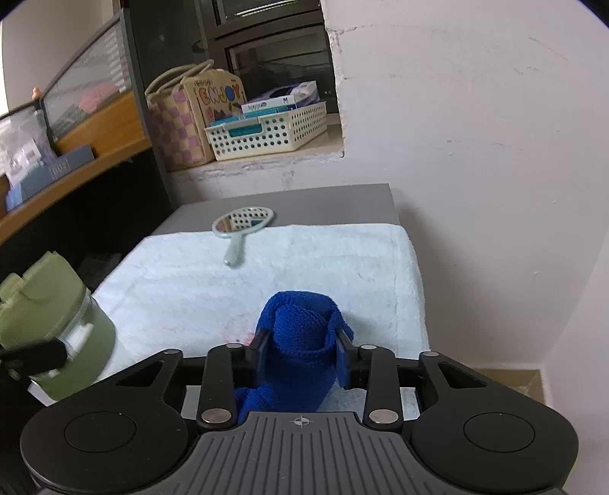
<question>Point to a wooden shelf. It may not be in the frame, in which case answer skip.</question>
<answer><109, 158></answer>
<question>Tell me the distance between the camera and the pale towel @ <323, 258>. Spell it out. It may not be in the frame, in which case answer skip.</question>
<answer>Thirty centimetres.</answer>
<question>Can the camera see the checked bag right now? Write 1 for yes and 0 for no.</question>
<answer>1</answer>
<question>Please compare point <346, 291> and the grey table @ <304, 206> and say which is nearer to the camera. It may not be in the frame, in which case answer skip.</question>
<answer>Point <346, 291>.</answer>
